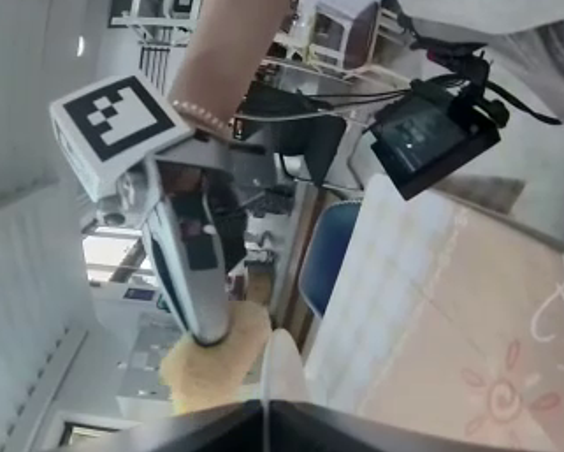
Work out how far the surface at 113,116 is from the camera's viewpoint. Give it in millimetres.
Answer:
144
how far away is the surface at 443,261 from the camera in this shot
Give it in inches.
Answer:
15.1
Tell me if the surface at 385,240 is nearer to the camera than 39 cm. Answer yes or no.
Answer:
no
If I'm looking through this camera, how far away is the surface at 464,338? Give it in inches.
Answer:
11.9
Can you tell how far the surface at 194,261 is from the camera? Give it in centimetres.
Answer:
15.9
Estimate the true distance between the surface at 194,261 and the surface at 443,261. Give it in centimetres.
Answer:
38.5
